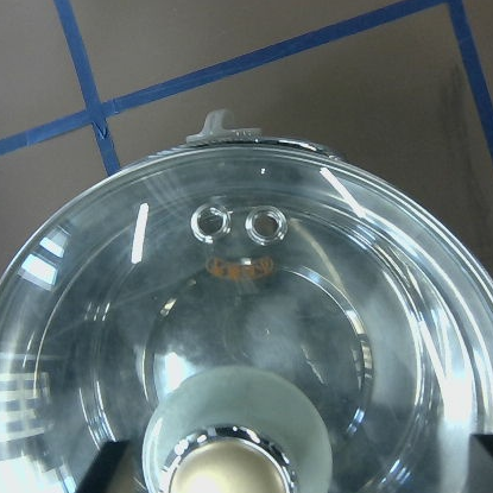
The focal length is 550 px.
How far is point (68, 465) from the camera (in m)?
0.27
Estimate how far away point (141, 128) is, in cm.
36.5
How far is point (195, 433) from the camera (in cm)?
17.3
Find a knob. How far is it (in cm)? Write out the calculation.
Position in the image: (231, 487)
Edge pixels: (169, 483), (288, 483)
Span in the image = 288 - 169 = 119 px
Actual span: about 3.7 cm
Depth = focal length * actual span / span in the image = 550 * 3.7 / 119 = 17.1 cm
